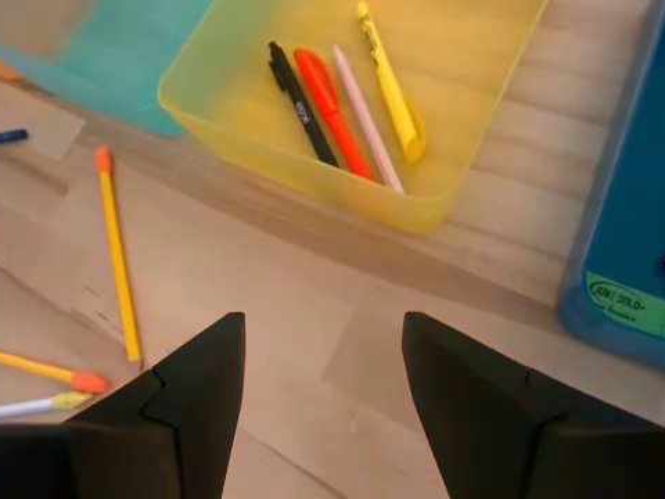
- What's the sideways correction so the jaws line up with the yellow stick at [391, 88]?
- 2.2 inches right.
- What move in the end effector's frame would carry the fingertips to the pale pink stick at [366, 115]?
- 1.6 inches right / 1.4 inches up / 8.3 inches forward.
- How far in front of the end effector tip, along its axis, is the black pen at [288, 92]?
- 9.5 inches.
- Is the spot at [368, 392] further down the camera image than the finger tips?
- Yep.
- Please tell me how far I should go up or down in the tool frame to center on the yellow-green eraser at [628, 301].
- 1.9 inches down.
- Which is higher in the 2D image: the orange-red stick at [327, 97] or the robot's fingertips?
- The orange-red stick at [327, 97].
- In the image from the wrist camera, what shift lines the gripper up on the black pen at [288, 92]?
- 0.4 inches left / 1.9 inches up.
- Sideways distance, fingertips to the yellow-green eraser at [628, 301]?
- 6.4 inches right.
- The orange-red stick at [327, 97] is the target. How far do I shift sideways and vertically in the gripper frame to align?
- 0.6 inches right / 1.8 inches up.
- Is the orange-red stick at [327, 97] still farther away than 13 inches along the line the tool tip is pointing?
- Nope.
